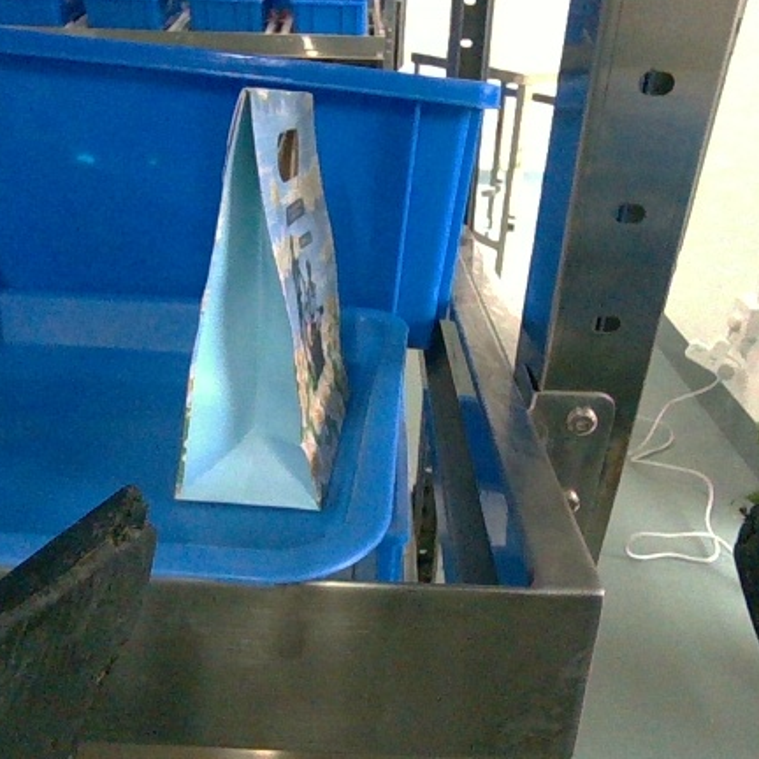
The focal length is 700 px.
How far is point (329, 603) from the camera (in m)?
0.203
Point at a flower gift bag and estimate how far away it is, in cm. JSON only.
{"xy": [267, 382], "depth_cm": 27.1}
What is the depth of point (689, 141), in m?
0.268
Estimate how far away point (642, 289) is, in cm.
30.0
